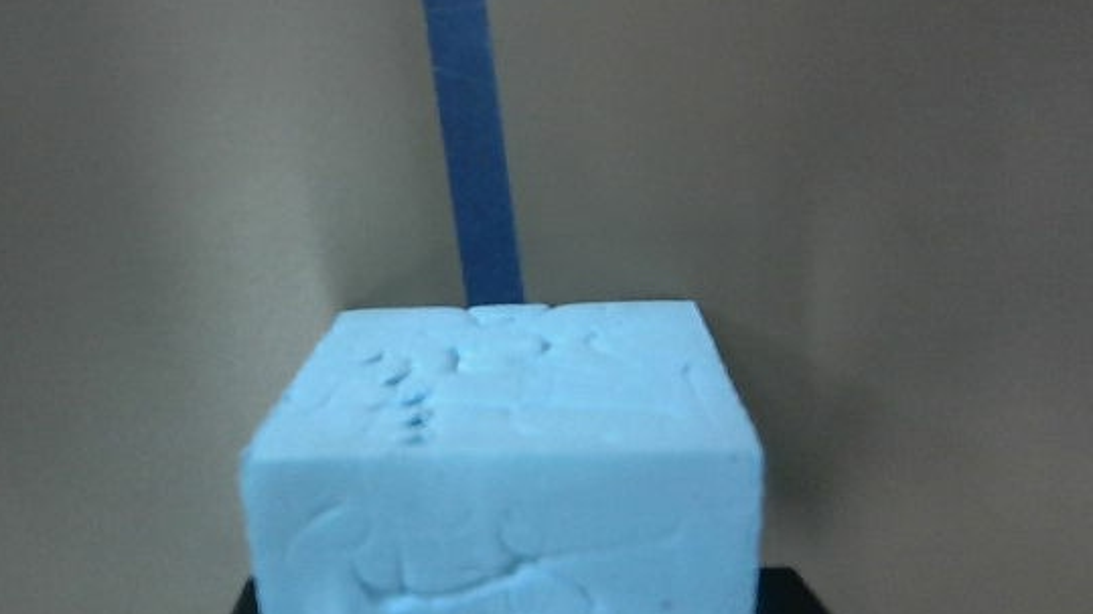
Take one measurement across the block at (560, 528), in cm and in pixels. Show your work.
Physical size ~ 5.8 cm
Edges: (248, 528), (757, 528)
Apparent size = 757 - 248 = 509 px
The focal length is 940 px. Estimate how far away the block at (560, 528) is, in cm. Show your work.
Distance from the camera = focal length * physical size / apparent size = 940 * 5.8 / 509 = 10.7 cm
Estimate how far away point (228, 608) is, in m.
0.184
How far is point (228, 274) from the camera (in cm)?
16.6
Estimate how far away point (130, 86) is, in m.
0.159
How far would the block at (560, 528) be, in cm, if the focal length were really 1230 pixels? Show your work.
Distance from the camera = focal length * physical size / apparent size = 1230 * 5.8 / 509 = 14.0 cm
